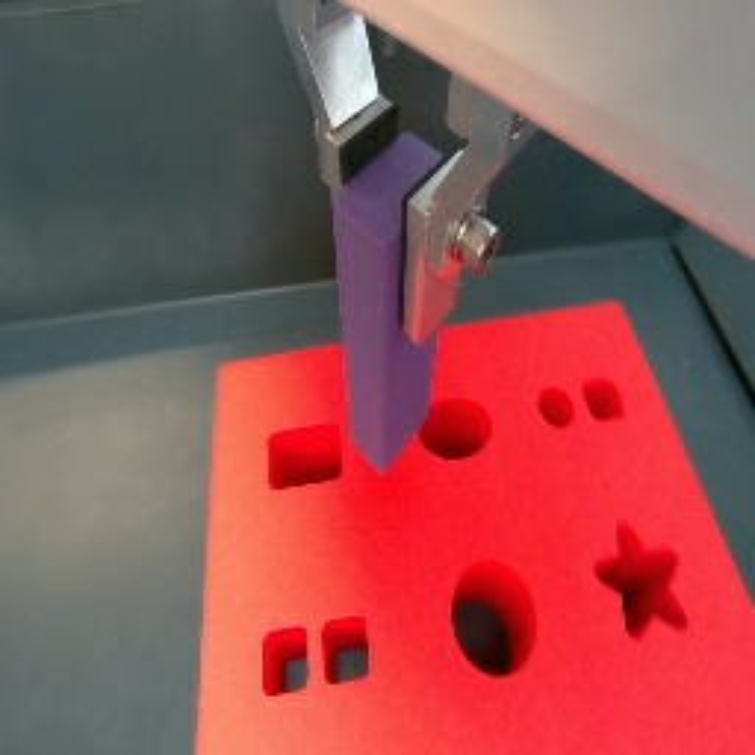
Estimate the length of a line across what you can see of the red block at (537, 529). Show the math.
Physical size ~ 22.9 cm
Edge pixels: (210, 529), (718, 529)
Size in the image = 718 - 210 = 508 px
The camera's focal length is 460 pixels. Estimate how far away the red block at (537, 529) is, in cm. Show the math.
Depth = focal length * physical size / size in the image = 460 * 22.9 / 508 = 20.7 cm
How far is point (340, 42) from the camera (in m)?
0.120
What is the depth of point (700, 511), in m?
0.208
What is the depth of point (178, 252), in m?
0.318
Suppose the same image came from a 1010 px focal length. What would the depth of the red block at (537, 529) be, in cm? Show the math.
Depth = focal length * physical size / size in the image = 1010 * 22.9 / 508 = 45.5 cm
